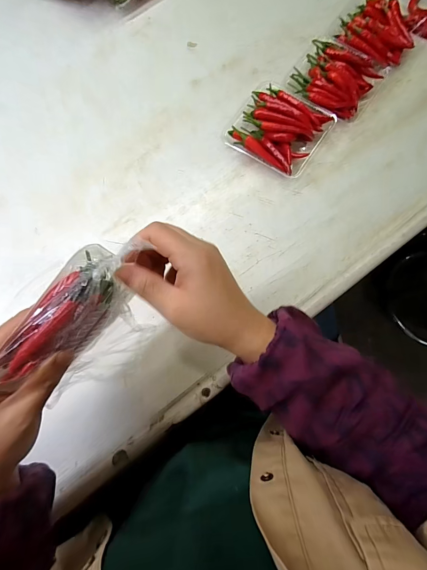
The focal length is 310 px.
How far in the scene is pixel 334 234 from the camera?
42.6 centimetres

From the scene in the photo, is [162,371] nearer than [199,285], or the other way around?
[199,285]

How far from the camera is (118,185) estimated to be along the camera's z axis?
44.3 cm

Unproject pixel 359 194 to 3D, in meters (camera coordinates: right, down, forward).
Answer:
(0.210, -0.131, 0.451)

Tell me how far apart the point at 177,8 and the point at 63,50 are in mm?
215

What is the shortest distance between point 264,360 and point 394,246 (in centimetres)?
28.1

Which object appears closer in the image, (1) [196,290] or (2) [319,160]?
(1) [196,290]

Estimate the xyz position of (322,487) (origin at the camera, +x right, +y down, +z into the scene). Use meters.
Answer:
(0.070, 0.131, 0.206)

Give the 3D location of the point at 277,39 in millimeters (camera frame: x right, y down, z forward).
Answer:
(108, -415, 518)

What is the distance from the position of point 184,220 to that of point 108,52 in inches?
13.23

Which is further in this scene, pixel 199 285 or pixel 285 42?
pixel 285 42

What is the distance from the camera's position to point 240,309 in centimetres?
23.8

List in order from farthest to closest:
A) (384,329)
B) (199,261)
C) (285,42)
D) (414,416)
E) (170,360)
(384,329) > (285,42) > (170,360) > (414,416) > (199,261)

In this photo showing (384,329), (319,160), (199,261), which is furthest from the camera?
(384,329)

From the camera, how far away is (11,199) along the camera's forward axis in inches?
17.46

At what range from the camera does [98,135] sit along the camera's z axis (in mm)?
471

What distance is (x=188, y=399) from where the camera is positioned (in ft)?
1.187

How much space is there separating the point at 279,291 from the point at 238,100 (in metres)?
0.305

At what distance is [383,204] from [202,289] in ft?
1.161

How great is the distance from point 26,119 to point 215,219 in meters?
0.346

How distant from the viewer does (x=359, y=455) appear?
24.7cm

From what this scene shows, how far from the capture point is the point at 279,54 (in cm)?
49.7

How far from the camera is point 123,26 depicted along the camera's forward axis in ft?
1.687
